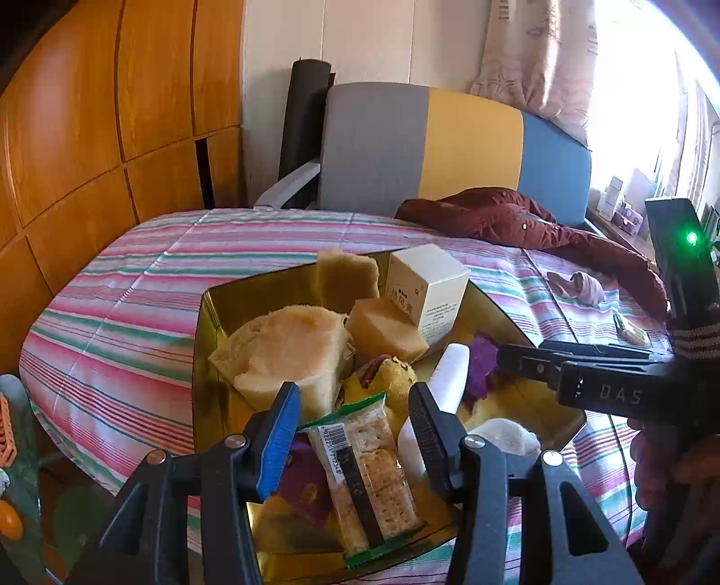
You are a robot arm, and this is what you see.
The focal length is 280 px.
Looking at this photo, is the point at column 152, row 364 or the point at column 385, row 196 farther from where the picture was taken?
The point at column 385, row 196
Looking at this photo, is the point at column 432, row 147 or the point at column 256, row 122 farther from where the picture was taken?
The point at column 256, row 122
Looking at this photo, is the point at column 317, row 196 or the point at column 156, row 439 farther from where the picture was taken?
The point at column 317, row 196
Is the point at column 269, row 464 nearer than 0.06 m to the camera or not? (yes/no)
No
